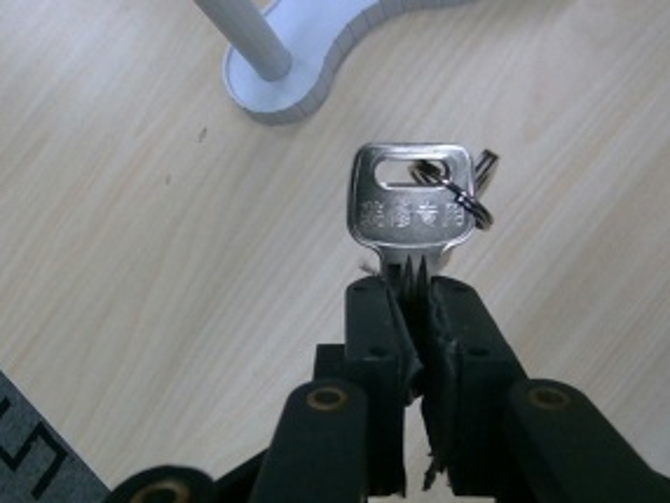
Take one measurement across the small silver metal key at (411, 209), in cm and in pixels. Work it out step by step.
Real size ≈ 2.6 cm
Opposite edges: (350, 209), (465, 209)
Size in the image = 465 - 350 = 115 px
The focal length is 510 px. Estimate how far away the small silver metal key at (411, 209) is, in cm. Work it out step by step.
Distance = focal length * real size / size in the image = 510 * 2.6 / 115 = 11.5 cm
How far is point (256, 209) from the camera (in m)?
0.281
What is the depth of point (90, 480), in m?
0.970
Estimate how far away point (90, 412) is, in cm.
28.9
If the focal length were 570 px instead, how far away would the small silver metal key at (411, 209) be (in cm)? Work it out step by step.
Distance = focal length * real size / size in the image = 570 * 2.6 / 115 = 12.9 cm
